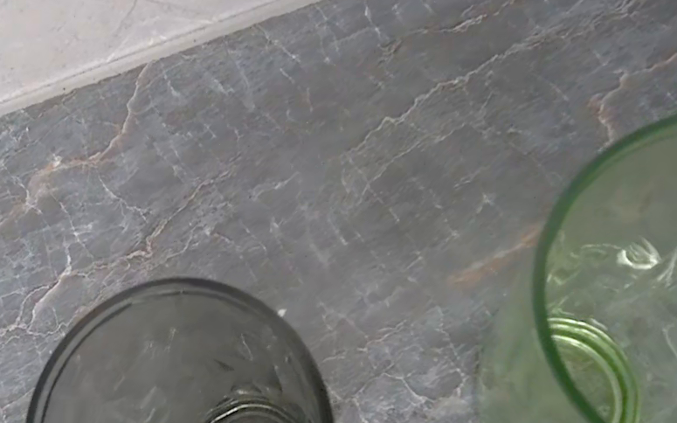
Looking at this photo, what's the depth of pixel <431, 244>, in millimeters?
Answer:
approximately 303mm
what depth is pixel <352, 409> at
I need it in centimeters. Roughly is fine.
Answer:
approximately 27cm
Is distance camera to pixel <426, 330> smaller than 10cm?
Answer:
no
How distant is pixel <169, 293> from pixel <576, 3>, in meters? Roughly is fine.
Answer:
approximately 0.27m
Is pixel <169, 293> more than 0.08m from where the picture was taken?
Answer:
yes
